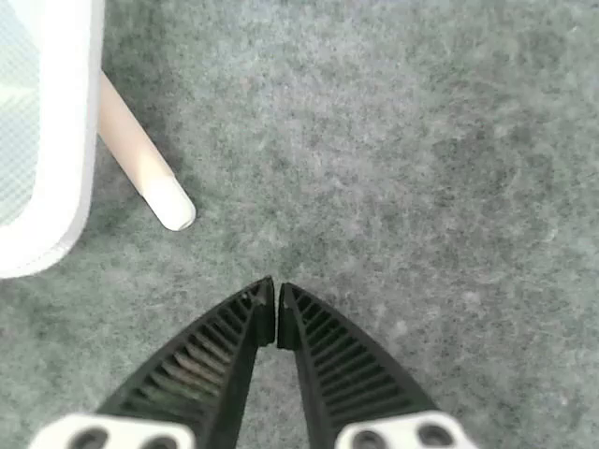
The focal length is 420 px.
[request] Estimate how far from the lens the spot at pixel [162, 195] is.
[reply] Approx. 0.134 metres.
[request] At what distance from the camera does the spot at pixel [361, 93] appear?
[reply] Approx. 0.145 metres.
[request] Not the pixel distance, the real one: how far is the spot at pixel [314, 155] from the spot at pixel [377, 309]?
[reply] Approx. 0.056 metres.
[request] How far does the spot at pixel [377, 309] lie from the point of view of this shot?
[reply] Approx. 0.140 metres.
